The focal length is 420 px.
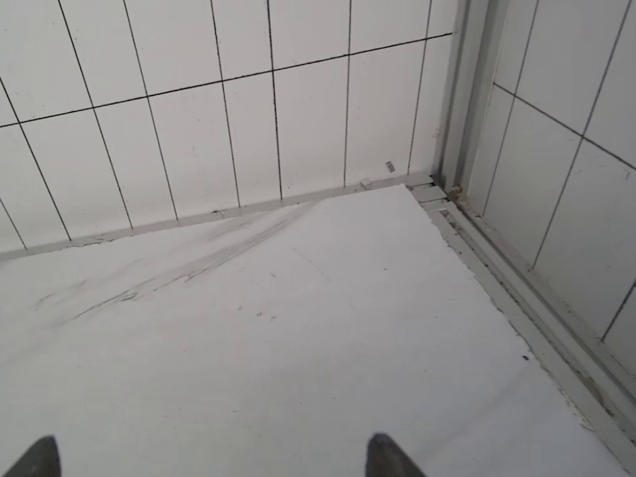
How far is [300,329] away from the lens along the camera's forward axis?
1.169 feet

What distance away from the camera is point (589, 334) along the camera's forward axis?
36.5cm

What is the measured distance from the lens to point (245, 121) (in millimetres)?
441

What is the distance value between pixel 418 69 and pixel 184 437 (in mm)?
396

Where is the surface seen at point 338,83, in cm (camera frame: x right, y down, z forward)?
(1.7, -15.0, 45.0)

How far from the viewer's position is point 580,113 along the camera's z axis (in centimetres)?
36.6

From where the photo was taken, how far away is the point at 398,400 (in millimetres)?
315

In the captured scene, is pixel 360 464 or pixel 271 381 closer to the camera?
pixel 360 464

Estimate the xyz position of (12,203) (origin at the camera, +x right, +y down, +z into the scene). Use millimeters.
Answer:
(-340, -35, 405)

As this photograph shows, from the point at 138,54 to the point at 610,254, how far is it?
410mm

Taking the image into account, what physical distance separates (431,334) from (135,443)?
0.760ft

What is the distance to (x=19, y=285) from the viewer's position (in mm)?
387

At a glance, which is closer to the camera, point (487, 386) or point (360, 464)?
point (360, 464)

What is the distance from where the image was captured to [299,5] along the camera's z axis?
39.3 centimetres

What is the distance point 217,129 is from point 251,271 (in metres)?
0.148

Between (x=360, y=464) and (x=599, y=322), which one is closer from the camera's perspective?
(x=360, y=464)

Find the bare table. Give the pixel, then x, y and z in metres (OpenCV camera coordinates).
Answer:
(215, 328), at (-0.089, 0.072, 0.354)

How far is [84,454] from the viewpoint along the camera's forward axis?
27.2 cm
